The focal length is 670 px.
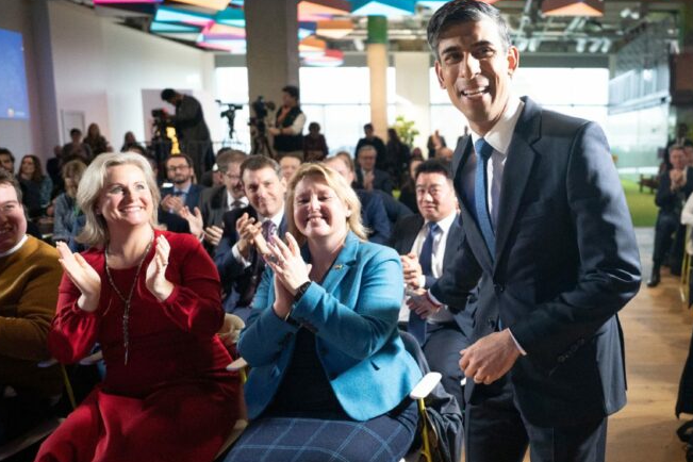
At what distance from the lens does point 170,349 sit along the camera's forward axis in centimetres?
233

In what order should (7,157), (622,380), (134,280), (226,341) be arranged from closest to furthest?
(622,380)
(134,280)
(226,341)
(7,157)

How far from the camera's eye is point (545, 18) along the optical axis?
67.5 feet

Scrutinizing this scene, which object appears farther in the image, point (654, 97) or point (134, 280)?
point (654, 97)

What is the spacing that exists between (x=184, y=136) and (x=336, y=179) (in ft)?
23.7

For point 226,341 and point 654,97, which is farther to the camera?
point 654,97

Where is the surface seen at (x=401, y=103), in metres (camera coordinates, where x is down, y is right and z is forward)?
(-4.59, 2.01, 24.26)

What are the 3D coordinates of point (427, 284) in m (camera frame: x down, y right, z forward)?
(0.26, 0.39, 3.23)

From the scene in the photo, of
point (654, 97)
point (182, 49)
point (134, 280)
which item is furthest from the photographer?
point (182, 49)

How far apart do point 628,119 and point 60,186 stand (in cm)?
2142

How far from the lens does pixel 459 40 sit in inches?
55.6

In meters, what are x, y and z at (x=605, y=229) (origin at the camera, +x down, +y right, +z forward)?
(0.00, 0.52, 1.30)

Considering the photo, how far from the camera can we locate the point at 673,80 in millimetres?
17046

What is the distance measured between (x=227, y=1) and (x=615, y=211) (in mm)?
11218

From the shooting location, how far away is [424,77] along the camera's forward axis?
24.2 m

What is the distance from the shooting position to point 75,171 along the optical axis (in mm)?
5456

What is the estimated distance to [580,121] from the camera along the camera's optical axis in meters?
1.40

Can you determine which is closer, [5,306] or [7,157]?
[5,306]

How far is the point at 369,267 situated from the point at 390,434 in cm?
54

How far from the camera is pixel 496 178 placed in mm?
1504

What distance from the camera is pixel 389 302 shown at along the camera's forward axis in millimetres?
2119

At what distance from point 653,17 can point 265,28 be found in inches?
659

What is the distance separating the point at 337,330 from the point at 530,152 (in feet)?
2.73
